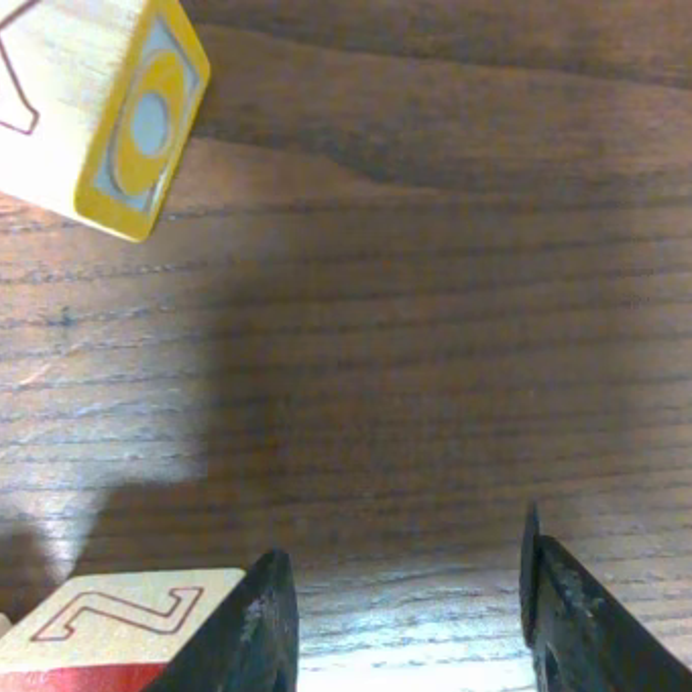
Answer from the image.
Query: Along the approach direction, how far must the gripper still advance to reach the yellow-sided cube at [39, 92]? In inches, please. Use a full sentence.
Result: Moving straight along its axis, the tool tip reaches the level of the yellow-sided cube at [39, 92] after 0.3 in.
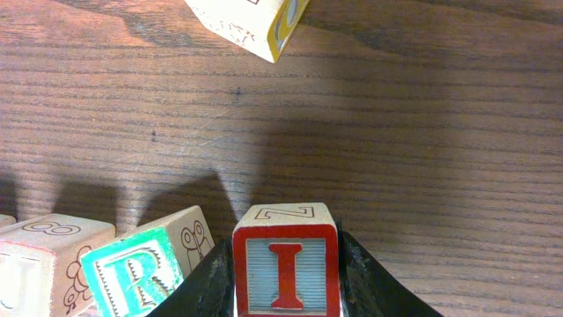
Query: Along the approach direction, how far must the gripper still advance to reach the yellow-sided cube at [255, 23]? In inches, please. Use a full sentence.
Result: Moving straight along its axis, the tool tip reaches the level of the yellow-sided cube at [255, 23] after 0.7 in.
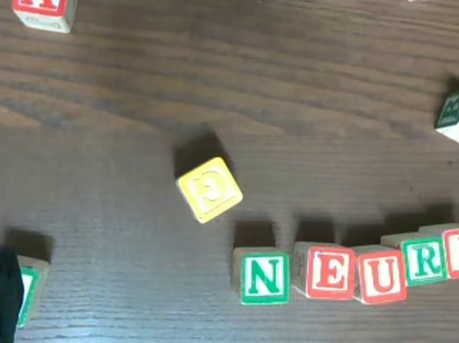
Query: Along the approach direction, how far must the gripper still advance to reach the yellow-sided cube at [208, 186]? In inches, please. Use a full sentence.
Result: Moving straight along its axis, the tool tip reaches the level of the yellow-sided cube at [208, 186] after 6.3 in.
